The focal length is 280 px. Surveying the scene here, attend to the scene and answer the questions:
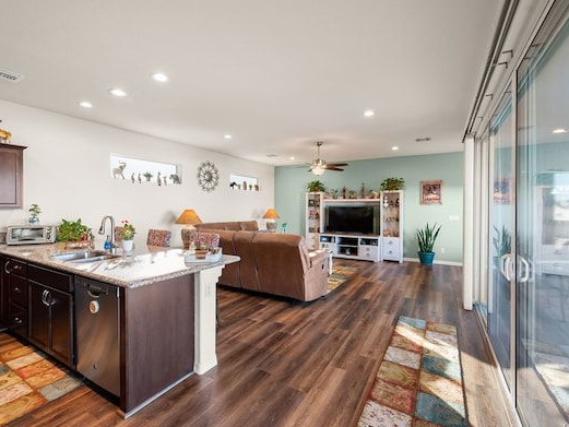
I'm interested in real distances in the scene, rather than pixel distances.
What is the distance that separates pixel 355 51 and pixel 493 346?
3087mm

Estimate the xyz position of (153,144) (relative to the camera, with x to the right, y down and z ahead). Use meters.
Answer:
(-2.55, -1.34, 5.29)

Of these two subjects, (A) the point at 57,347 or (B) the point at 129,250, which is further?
(B) the point at 129,250

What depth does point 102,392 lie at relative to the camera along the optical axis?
82.4 inches

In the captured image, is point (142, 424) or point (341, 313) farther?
point (341, 313)

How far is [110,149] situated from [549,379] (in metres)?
5.67

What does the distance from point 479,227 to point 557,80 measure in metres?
2.77

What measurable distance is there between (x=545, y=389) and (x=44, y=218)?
5366 mm

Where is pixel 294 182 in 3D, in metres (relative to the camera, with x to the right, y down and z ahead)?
(0.29, -1.00, 9.03)

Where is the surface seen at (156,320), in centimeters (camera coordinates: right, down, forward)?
(-94, 79, 203)

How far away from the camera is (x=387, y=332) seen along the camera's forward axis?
3.23 metres

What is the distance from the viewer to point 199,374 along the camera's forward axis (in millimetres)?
2353

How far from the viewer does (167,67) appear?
262cm

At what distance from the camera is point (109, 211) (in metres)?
4.57

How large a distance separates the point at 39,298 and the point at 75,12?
240 centimetres

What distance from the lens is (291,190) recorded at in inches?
358

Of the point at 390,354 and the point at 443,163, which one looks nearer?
the point at 390,354

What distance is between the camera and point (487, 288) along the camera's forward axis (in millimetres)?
3658

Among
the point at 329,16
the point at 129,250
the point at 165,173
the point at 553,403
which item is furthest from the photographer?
the point at 165,173

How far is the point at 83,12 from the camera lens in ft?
6.10

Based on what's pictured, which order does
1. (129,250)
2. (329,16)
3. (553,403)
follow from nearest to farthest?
(553,403), (329,16), (129,250)

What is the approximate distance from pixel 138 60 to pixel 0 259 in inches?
105

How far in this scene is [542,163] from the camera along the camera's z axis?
1.64 meters
